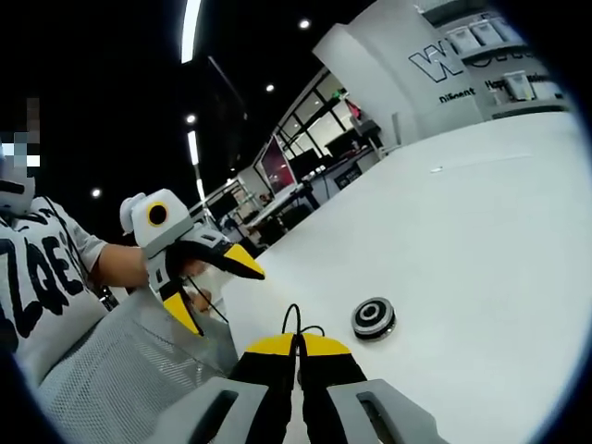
Q: what depth is the spot at pixel column 301, row 343 at
Measure in m.
A: The spot at pixel column 301, row 343 sits about 0.10 m away.
Q: How far back from the lens is the spot at pixel column 395, row 97? Measure in m.
A: Looks like 1.52 m.
Q: The spot at pixel column 437, row 302 is how far from the camera? Measure in m.
A: About 0.14 m from the camera.
Q: If you stretched a string from the spot at pixel column 395, row 97 straight to the spot at pixel column 321, row 303, how long would it be? Measure in m.
A: Approximately 2.26 m.
Q: What's the camera's distance to the spot at pixel column 299, row 110? Measure in m.
A: Approximately 3.49 m.
Q: Compared with the spot at pixel column 321, row 303, is the spot at pixel column 376, row 113 farther from the camera?
A: Yes.
Q: How far away from the viewer does the spot at pixel column 248, row 166 sit? Measure in m.
A: 4.66 m, roughly.
